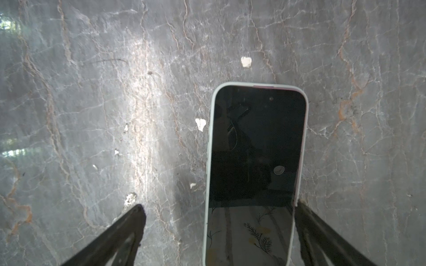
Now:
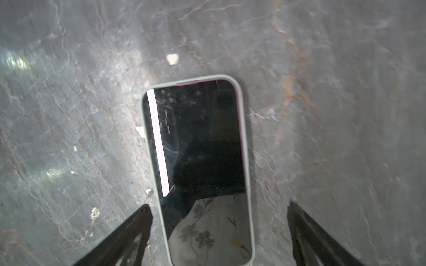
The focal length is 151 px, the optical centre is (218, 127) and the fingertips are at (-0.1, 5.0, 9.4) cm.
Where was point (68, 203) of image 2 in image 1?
[102, 184]
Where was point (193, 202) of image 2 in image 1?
[240, 204]
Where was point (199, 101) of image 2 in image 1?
[269, 106]
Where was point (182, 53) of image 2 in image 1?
[256, 58]
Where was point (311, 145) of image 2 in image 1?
[352, 167]
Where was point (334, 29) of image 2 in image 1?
[387, 69]
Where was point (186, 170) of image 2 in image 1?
[244, 170]
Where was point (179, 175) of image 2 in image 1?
[234, 174]
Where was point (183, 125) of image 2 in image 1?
[248, 126]
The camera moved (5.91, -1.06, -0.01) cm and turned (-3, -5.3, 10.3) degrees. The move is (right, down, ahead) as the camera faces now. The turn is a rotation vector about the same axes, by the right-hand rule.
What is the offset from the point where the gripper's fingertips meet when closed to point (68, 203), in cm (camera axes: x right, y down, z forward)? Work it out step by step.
Same point in image 1: (102, 184)
Lens distortion: small
Corrected for the turn = (102, 184) rotated by (3, 5.3, -10.3) degrees = (135, 189)
Disparity in x = 135 - 68 = 67 px
Pixels from centre = 135 - 218 = -83 px
Depth = (focal length × move right - pixels from centre × move ahead) / disparity = (151 × 5.91 - (-83) × (-0.01)) / 67 = (892.41 - 0.83) / 67 = 891.58 / 67 = 13.3 cm
Right of the camera ≈ -13.3 cm
Down from the camera ≈ 6.3 cm
From the fingertips = (right, down, depth) - fingertips = (-13.3, 6.3, 13.3) - (-0.1, 5.0, 9.4) = (-13.2, 1.3, 3.9) cm
Between the fingers? no
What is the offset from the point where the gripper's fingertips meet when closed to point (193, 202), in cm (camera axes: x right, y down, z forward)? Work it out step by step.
Same point in image 1: (240, 204)
Lens distortion: small
Corrected for the turn = (240, 204) rotated by (3, 5.3, -10.3) degrees = (267, 190)
Disparity in x = 267 - 193 = 74 px
Pixels from centre = 267 - 218 = 49 px
Depth = (focal length × move right - pixels from centre × move ahead) / disparity = (151 × 5.91 - 49 × (-0.01)) / 74 = (892.41 - (-0.49)) / 74 = 892.9 / 74 = 12.1 cm
Right of the camera ≈ -2.0 cm
Down from the camera ≈ 5.7 cm
From the fingertips = (right, down, depth) - fingertips = (-2.0, 5.7, 12.1) - (-0.1, 5.0, 9.4) = (-1.9, 0.7, 2.7) cm
Between the fingers? no
